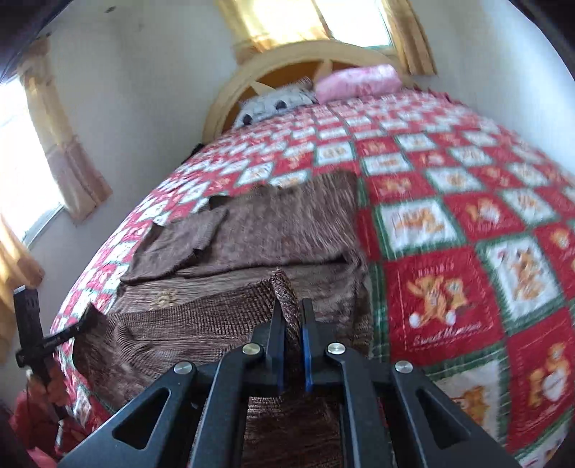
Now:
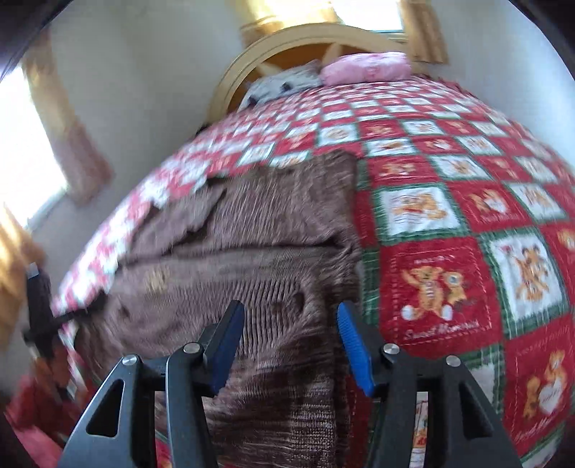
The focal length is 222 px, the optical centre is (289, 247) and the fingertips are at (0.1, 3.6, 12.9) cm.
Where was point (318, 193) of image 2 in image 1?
[321, 212]
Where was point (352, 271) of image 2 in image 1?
[361, 285]
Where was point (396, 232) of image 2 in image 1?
[398, 247]
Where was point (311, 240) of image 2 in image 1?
[320, 258]
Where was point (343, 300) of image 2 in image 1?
[355, 312]
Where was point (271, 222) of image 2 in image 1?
[278, 242]
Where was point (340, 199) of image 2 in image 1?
[343, 217]
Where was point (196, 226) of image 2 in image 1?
[201, 245]
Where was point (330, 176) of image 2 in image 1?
[331, 195]
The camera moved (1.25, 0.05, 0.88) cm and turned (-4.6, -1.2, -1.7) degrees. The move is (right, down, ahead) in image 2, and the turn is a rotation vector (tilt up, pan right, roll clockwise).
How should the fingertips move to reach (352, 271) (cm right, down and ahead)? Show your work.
In image 1: (361, 285)
Lens distortion: too large to triangulate
Depth ≈ 15.5 cm
Right of the camera = (x − centre x) × depth ÷ focal length = (352 − 289) × 15.5 ÷ 222 = 4.4 cm
Down from the camera = (y − centre y) × depth ÷ focal length = (271 − 247) × 15.5 ÷ 222 = 1.7 cm
From the fingertips = (right, down, depth) − fingertips = (4.4, 1.7, 15.5) − (0.1, 3.6, 12.9) = (4.3, -1.9, 2.6) cm
Would the fingertips close on that exact spot? no
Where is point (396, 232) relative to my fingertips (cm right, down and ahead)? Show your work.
In image 1: (398, 247)
Lens distortion: small
Without the rotation = (398, 247) rotated by (4.6, 1.2, 1.7) degrees = (404, 232)
Disparity in x = 404 − 396 = 8 px, too small to triangulate
Depth ≈ 17.9 cm
Right of the camera ≈ 9.4 cm
Down from the camera ≈ -1.3 cm
From the fingertips = (right, down, depth) − fingertips = (9.4, -1.3, 17.9) − (0.1, 3.6, 12.9) = (9.3, -4.9, 5.0) cm
Would the fingertips close on that exact spot? no
